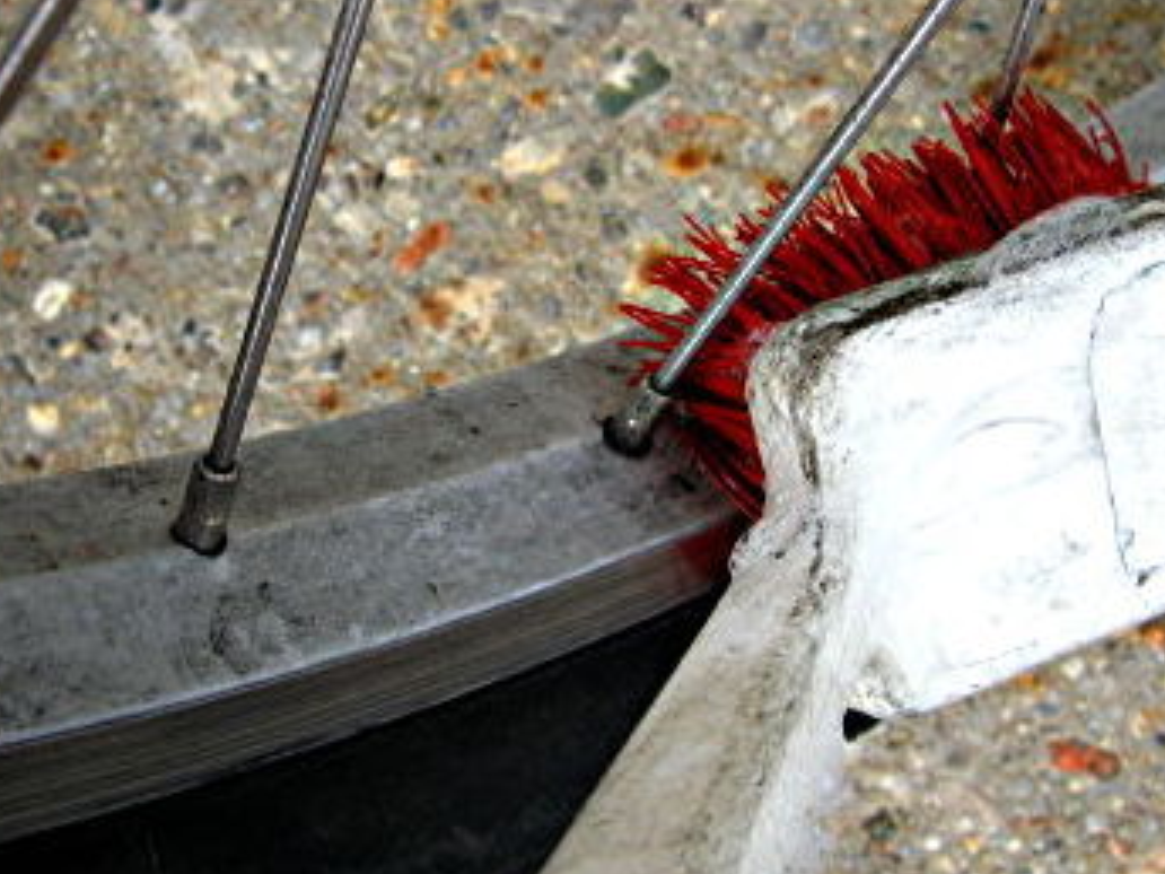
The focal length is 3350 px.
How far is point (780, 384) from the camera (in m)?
0.340
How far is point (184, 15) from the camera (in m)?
0.447
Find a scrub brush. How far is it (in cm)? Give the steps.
Pixel: (865, 248)
Endpoints: (641, 377), (1095, 106)
Span in pixels = √((1095 - 641)² + (377 - 106)²) = 529 px
Actual span ≈ 5.8 cm
Depth = focal length × actual span / span in pixels = 3350 × 5.8 / 529 = 36.7 cm
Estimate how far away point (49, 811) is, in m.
0.316
